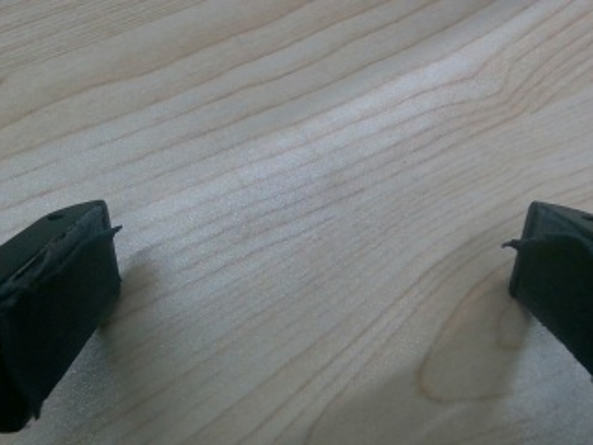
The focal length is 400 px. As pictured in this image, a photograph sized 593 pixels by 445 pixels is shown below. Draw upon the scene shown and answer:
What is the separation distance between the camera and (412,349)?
0.098 m

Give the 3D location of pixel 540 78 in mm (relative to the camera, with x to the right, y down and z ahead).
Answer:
(77, -45, 129)

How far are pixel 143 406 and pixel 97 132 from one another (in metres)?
0.075

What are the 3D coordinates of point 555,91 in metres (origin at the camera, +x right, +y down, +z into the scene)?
(0.081, -0.041, 0.127)

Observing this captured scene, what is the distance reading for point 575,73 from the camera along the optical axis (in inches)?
5.13

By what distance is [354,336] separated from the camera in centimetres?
9.9

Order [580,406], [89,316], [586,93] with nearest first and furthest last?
[89,316]
[580,406]
[586,93]

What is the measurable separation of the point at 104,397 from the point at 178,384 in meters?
0.017

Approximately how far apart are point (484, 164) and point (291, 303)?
2.70 inches

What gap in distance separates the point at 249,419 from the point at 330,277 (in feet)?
0.127

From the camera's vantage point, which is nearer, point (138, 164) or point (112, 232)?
point (112, 232)

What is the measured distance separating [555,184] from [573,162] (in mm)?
10

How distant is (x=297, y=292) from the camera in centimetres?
10.2

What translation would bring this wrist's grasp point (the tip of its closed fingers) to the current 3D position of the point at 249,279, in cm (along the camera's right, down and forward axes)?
(-1.8, 1.2, -1.0)

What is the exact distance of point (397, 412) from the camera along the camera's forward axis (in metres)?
0.093

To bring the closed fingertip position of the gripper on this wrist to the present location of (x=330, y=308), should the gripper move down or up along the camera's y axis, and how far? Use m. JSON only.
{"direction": "down", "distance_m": 0.019}

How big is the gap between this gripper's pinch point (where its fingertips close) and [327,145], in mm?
25

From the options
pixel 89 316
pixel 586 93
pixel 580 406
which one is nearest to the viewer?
pixel 89 316

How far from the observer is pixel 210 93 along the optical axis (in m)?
0.120

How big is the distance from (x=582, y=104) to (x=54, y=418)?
169 millimetres

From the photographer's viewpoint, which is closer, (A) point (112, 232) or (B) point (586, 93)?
(A) point (112, 232)

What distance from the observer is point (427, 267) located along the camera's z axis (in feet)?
0.347

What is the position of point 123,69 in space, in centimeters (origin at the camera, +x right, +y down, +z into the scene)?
(-5.3, -4.7, 12.1)

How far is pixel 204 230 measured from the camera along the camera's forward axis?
0.106 m

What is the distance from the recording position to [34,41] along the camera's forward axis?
12.2 cm

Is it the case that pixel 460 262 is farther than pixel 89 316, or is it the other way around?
pixel 460 262

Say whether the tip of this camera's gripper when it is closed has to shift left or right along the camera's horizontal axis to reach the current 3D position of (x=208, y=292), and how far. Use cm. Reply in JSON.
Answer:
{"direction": "left", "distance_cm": 2.8}
